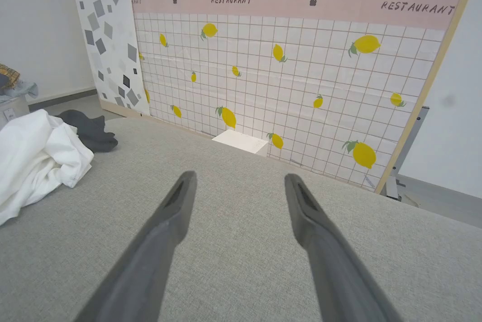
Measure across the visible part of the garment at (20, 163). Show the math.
Physical span ≈ 12.1 cm
Edge pixels: (2, 128), (40, 200)
Span in pixels = √((40 - 2)² + (200 - 128)²) = 81 px
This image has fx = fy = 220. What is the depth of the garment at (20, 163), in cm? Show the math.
Distance from the camera = focal length × physical span / span in pixels = 220 × 12.1 / 81 = 32.9 cm
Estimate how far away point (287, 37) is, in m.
0.779
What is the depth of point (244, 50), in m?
0.879
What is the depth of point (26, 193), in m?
0.304
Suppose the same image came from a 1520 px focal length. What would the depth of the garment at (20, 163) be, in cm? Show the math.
Distance from the camera = focal length × physical span / span in pixels = 1520 × 12.1 / 81 = 227.1 cm
